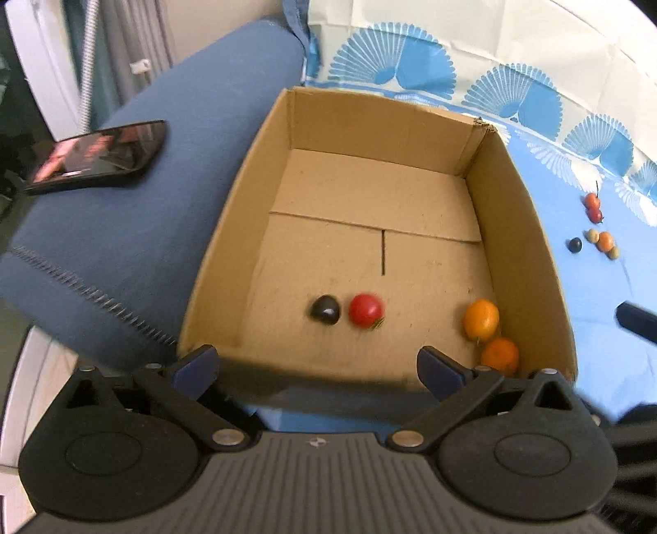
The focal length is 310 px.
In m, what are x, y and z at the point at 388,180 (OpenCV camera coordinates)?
(0.091, -0.125, 0.388)

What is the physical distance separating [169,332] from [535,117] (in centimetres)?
78.8

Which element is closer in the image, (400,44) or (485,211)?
(485,211)

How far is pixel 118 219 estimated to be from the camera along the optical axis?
0.627 ft

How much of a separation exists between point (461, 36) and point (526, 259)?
50.3cm

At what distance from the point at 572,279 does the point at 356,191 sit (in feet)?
1.172

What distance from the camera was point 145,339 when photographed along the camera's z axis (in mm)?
192

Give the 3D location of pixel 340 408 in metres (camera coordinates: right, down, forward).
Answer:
(0.016, 0.105, 0.224)

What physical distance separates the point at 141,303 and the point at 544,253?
0.333 m

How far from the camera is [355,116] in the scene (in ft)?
1.170

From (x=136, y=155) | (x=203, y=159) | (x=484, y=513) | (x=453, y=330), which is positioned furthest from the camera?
(x=453, y=330)

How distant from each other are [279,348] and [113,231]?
0.560ft

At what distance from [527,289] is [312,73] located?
564 mm

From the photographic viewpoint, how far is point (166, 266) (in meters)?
0.215

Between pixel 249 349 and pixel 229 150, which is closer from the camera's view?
pixel 249 349

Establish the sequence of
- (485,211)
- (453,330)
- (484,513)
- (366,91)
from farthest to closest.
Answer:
(366,91)
(485,211)
(453,330)
(484,513)

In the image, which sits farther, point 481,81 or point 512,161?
point 481,81

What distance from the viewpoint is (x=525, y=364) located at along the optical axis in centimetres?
22.2

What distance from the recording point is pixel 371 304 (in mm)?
263

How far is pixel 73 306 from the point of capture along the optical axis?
15.4cm

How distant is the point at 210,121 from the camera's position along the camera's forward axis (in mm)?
275

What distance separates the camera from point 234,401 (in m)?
0.251

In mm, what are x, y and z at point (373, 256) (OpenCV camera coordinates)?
(57, -20, 327)
